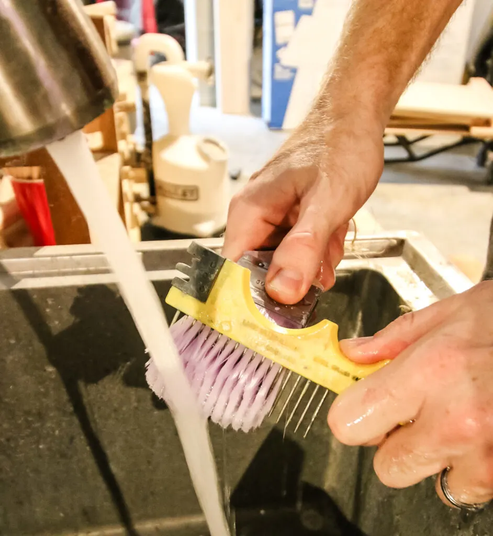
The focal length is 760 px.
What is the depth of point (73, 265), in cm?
57.6
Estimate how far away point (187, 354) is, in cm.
46.6
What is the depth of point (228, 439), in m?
0.63
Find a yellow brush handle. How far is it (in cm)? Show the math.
Location: (269, 335)
Edge pixels: (172, 287), (362, 377)
Apparent size = √((362 - 172)² + (377 - 287)²) = 210 px
Real size ≈ 12.0 cm
Distance from the camera = focal length × real size / apparent size = 760 × 12.0 / 210 = 43.4 cm
